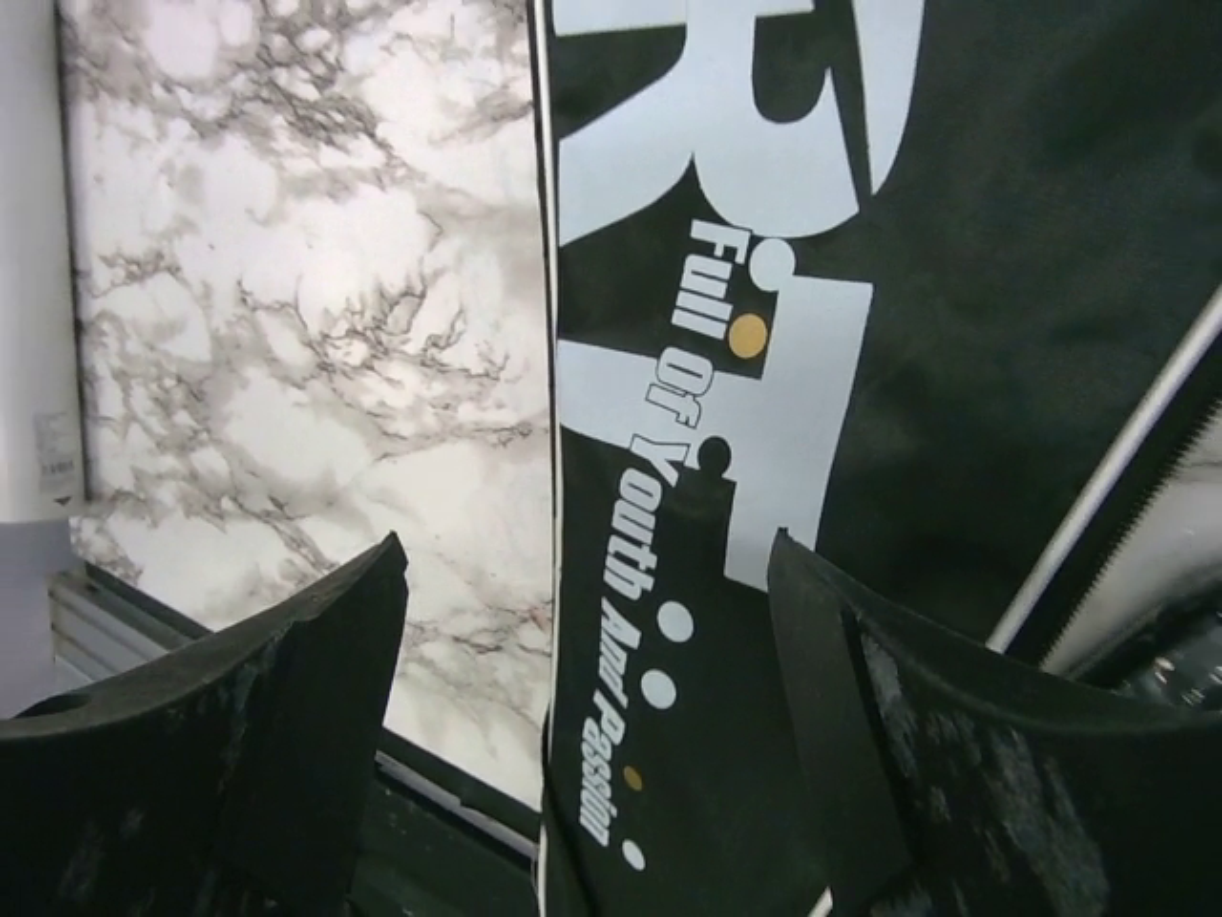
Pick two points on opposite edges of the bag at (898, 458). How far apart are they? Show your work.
True span ≈ 16.4 cm
Edge pixels: (560, 458), (1167, 458)
Span in the image = 1167 - 560 = 607 px
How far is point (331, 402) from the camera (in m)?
0.38
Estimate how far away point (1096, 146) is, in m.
0.15
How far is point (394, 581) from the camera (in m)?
0.14
